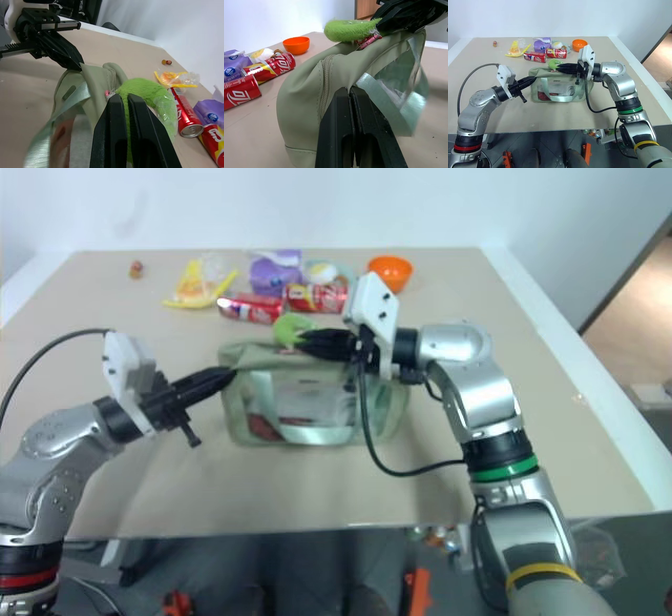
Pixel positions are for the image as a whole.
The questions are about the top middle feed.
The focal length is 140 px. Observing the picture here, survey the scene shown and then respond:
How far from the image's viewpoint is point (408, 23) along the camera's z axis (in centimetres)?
16.2

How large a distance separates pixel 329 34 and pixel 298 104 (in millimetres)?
80

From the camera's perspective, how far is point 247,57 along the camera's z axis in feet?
1.283

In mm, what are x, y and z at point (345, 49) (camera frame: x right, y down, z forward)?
(10, -37, 152)

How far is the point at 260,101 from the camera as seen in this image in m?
0.327

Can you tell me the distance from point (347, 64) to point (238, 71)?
0.370m

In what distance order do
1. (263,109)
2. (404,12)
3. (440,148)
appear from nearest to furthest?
(404,12) → (440,148) → (263,109)

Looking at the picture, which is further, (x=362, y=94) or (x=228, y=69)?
(x=228, y=69)

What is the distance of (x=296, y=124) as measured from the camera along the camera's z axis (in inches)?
4.98

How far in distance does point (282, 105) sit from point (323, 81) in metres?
0.044

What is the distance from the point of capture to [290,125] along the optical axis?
127 millimetres

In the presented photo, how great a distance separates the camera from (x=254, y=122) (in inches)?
10.65

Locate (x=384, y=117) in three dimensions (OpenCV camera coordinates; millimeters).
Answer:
(22, 16, 65)

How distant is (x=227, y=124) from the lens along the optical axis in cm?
27.0

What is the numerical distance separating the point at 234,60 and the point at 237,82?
10.1 centimetres

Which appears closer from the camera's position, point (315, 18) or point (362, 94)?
point (362, 94)

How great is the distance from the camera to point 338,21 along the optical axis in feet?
0.512
